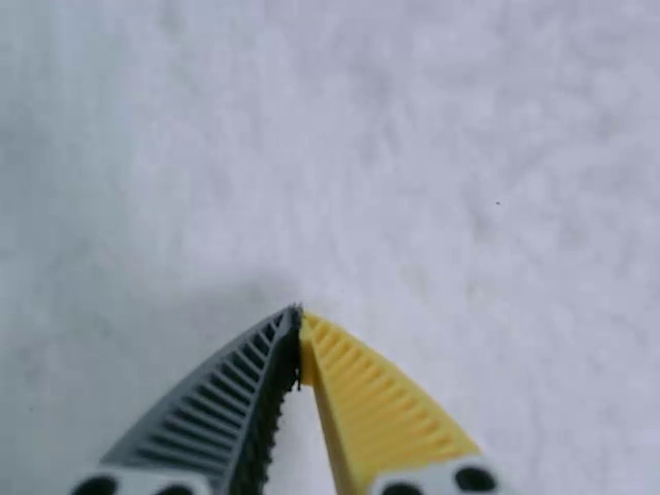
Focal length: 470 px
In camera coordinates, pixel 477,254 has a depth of 13.3 cm.
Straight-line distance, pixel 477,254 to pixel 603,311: 3.8 cm.
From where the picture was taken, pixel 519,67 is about 13.7 cm away.
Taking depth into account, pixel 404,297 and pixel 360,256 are 1.7 cm apart.
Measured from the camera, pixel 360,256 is 13.4 cm away.
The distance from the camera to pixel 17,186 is 13.8 cm.
